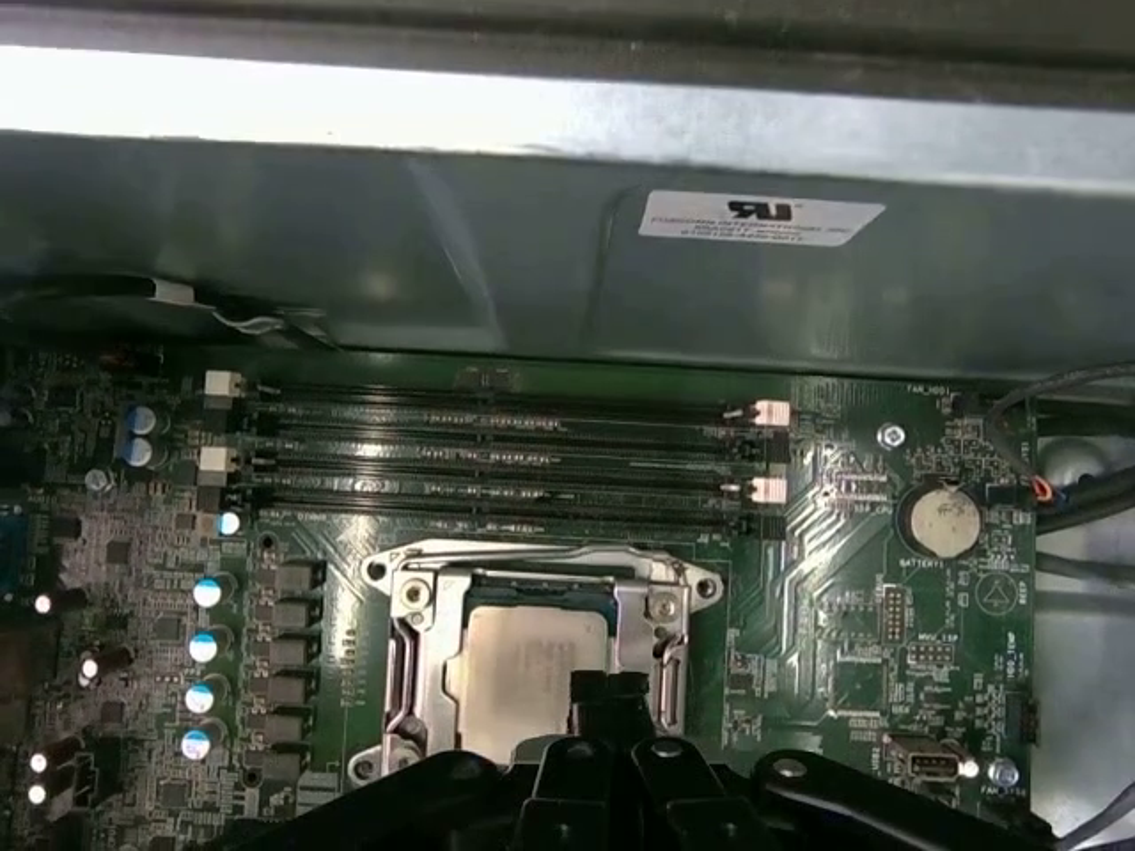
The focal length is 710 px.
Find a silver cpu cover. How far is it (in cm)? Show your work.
Location: (493, 621)
Edges: (388, 654), (686, 667)
Size in pixels = √((686 - 388)² + (667 - 654)²) = 298 px
Real size ≈ 8.2 cm
Depth = focal length × real size / size in pixels = 710 × 8.2 / 298 = 19.5 cm
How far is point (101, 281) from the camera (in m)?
0.15
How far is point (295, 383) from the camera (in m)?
0.20
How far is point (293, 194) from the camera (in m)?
0.10
